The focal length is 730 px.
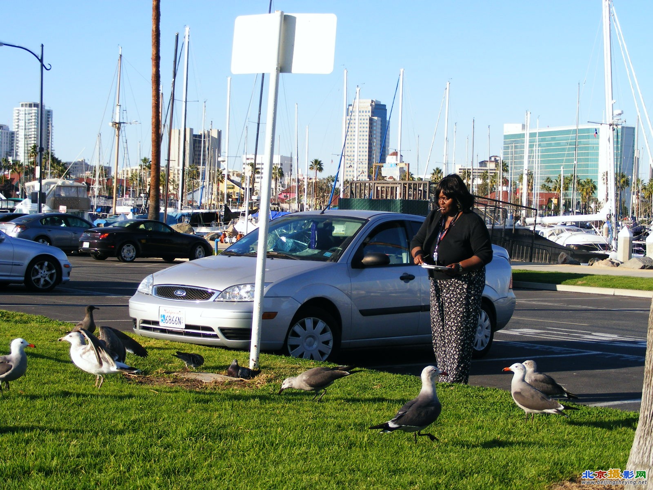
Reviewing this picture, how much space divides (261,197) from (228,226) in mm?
41749

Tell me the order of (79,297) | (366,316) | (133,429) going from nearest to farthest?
(133,429) < (366,316) < (79,297)

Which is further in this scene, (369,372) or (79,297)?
(79,297)

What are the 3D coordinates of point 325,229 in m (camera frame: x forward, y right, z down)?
(8.85, -0.01, -0.19)

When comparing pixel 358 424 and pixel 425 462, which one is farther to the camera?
pixel 358 424

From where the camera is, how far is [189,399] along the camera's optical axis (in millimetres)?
5449

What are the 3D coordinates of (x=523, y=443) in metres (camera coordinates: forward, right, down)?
(4.74, 1.28, 1.30)

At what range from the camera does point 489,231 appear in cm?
3175

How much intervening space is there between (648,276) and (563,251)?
31.4 ft

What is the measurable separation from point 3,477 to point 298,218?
5.92m

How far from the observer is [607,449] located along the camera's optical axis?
4.65 metres

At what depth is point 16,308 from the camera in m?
12.4

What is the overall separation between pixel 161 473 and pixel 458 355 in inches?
138

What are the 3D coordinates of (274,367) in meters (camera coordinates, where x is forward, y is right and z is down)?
(6.71, -0.48, 1.13)

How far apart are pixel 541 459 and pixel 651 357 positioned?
1038 mm

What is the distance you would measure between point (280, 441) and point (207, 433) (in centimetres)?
47

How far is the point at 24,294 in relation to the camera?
14.7 m

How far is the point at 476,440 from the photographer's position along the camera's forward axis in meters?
4.71

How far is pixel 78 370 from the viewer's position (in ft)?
20.8

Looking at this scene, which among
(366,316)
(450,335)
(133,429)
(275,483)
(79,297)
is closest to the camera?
(275,483)

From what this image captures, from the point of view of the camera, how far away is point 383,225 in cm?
900

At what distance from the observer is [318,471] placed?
13.0 ft

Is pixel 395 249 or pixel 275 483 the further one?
pixel 395 249
